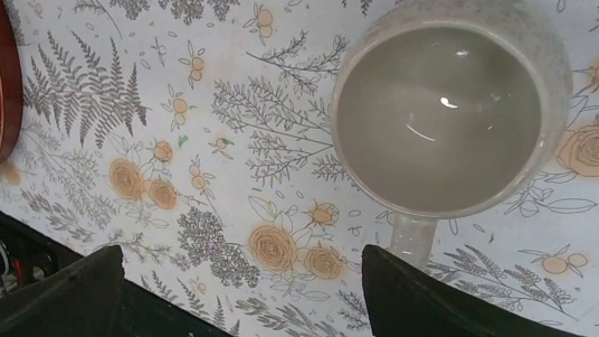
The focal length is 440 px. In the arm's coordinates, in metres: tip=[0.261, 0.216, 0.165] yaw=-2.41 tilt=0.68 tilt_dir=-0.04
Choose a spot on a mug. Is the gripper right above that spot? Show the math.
Mug: at (452, 95)
Spot straight below the gripper: (367, 140)
Gap right in the picture ≈ 0.043 m
Gap up in the picture ≈ 0.031 m
Picture right, in the arm's axes = (cos(yaw), sin(yaw)) = (cos(-2.41), sin(-2.41)) = (-0.744, -0.668)
Picture up, in the arm's axes = (-sin(yaw), cos(yaw)) = (0.668, -0.744)
Move = gap right × picture right + gap up × picture up = 0.043 × (-0.744, -0.668) + 0.031 × (0.668, -0.744) = (-0.011, -0.052) m
Target = tip + move = (0.261, 0.216) + (-0.011, -0.052) = (0.250, 0.164) m
Distance to move = √((-0.011)² + (-0.052)²) = 0.053 m
Lined up (within 0.02 m)? 0.053 ≥ 0.02, so no
